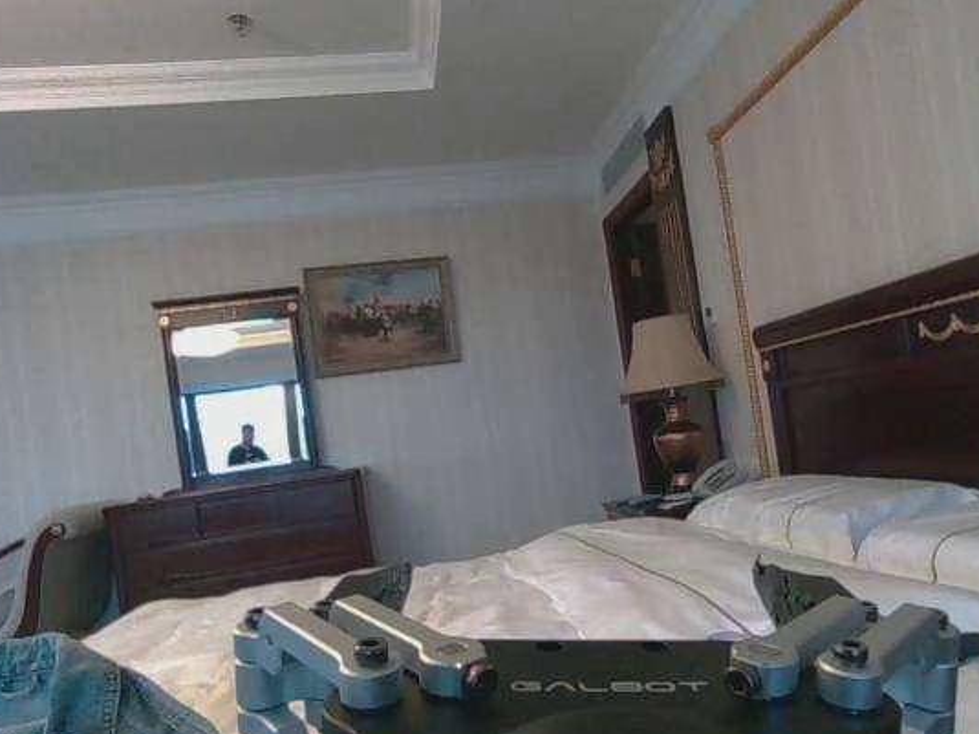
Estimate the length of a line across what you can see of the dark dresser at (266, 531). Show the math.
True size ≈ 113.6 cm
Edges: (113, 558), (365, 514)
Size in the image = √((365 - 113)² + (558 - 514)²) = 256 px
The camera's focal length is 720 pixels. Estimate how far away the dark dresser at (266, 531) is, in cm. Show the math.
Depth = focal length · true size / size in the image = 720 · 113.6 / 256 = 319.5 cm
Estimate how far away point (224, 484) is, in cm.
355.2
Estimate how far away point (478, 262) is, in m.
4.106
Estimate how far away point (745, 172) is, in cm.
257.9
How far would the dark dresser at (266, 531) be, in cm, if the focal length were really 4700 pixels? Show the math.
Depth = focal length · true size / size in the image = 4700 · 113.6 / 256 = 2085.6 cm
